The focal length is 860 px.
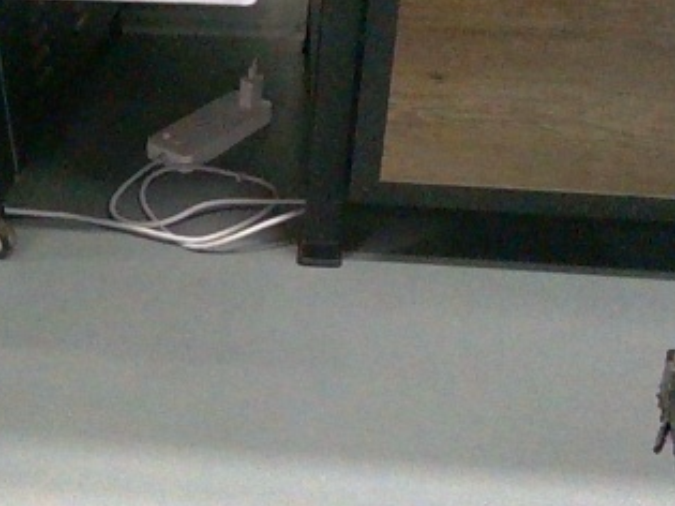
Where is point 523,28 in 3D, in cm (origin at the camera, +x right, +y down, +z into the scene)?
(18.2, -22.1, 85.2)

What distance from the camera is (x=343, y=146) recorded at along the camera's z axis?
0.918m

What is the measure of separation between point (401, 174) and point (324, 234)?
0.114 m

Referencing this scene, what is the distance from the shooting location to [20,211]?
1032mm

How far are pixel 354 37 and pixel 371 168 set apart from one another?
0.500 feet

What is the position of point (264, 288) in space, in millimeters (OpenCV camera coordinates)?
(-85, 40, 977)

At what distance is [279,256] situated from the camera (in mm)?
1024

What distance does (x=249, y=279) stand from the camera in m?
0.989

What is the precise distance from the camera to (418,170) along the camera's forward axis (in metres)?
0.948

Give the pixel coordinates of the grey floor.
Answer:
[288, 466]

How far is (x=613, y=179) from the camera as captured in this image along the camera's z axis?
959 millimetres

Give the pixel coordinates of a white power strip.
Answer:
(206, 125)

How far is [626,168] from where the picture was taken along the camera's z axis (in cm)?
95.2

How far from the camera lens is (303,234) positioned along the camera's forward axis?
3.265 feet
